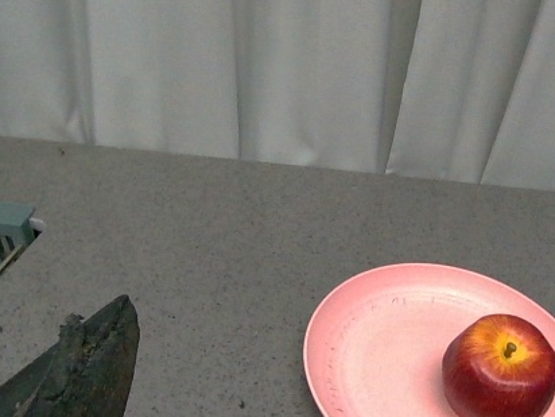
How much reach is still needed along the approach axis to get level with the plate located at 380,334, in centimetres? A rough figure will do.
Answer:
28 centimetres
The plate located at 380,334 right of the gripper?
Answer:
yes
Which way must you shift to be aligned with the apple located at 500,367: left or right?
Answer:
right
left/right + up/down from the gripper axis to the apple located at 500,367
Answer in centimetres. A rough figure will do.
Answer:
right: 12 centimetres, down: 21 centimetres
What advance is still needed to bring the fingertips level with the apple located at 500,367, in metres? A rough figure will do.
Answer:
0.18 metres
